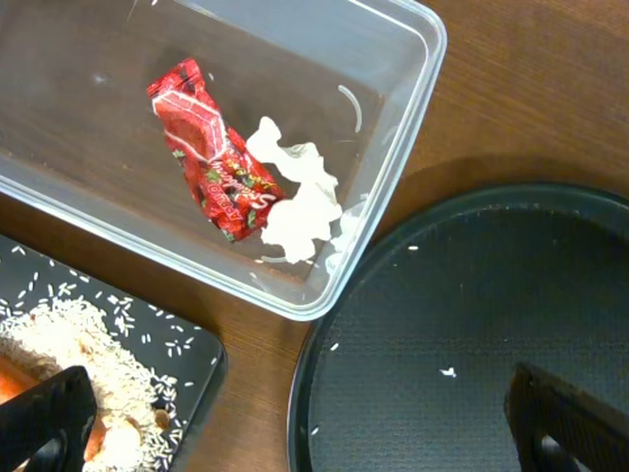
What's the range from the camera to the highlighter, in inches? not in this picture
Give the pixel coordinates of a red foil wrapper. (211, 155)
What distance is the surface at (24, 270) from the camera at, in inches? 11.9
